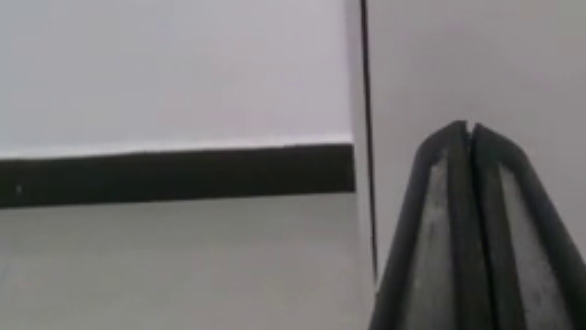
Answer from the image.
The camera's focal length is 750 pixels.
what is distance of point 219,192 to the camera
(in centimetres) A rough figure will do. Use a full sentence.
The distance from the camera to point 219,192 is 71 centimetres.
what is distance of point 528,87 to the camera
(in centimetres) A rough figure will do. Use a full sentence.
The distance from the camera to point 528,87 is 38 centimetres.
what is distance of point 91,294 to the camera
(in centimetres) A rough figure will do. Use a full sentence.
The distance from the camera to point 91,294 is 66 centimetres.
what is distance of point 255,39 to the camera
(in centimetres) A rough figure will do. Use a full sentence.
The distance from the camera to point 255,39 is 62 centimetres.
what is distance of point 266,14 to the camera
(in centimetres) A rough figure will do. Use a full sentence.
The distance from the camera to point 266,14 is 60 centimetres.
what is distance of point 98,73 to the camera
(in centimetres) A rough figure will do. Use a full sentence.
The distance from the camera to point 98,73 is 64 centimetres.
